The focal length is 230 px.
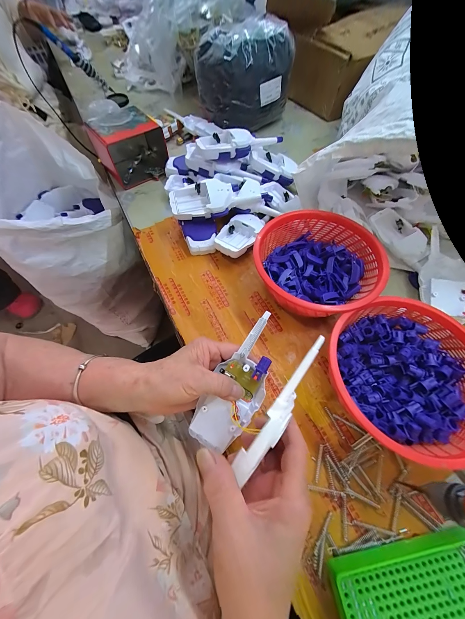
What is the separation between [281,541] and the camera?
161 mm

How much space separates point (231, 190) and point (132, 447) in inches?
16.00

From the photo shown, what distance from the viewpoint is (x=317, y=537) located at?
0.809ft

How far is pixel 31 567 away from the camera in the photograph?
128 millimetres

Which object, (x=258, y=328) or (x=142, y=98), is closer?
(x=258, y=328)

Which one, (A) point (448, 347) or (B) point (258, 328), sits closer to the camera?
(B) point (258, 328)

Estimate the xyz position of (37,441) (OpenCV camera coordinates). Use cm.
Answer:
(-14.1, 9.5, 16.7)

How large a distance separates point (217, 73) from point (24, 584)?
793mm

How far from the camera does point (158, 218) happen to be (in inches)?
18.69

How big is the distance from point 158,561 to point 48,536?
10.1 cm

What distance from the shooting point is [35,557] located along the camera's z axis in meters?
0.13

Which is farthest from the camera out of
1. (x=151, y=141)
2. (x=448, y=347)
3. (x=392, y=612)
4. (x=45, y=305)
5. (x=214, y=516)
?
(x=45, y=305)

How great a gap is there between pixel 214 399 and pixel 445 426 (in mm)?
251

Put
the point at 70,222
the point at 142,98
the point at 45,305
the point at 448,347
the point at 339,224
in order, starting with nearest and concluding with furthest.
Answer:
the point at 448,347
the point at 339,224
the point at 70,222
the point at 142,98
the point at 45,305

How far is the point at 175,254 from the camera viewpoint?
424 millimetres

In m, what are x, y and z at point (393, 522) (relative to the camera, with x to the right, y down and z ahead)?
(0.175, 0.232, 0.253)

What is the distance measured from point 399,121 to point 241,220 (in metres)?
0.24

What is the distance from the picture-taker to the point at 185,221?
0.42 metres

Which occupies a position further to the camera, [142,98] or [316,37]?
[142,98]

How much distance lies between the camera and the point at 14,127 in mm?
510

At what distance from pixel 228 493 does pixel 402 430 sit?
0.687 feet

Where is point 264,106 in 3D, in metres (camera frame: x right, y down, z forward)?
(0.078, -0.497, 0.566)

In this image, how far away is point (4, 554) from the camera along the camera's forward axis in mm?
124
